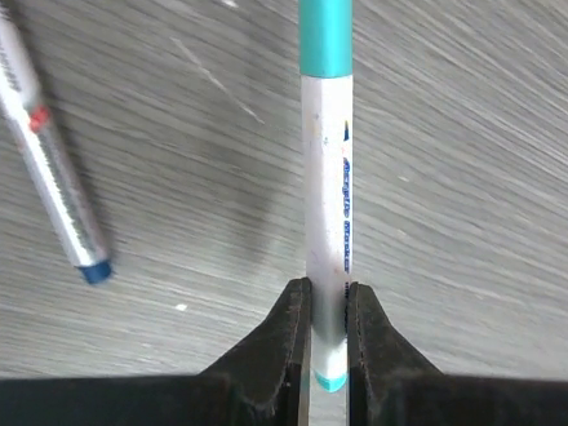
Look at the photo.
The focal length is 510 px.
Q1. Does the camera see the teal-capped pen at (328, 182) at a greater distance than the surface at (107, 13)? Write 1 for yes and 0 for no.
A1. 0

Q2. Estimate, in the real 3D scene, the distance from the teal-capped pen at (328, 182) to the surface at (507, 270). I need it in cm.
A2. 13.9 cm

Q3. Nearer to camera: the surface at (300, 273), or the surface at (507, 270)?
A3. The surface at (300, 273)

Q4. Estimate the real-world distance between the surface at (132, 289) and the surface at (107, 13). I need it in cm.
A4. 8.6 cm

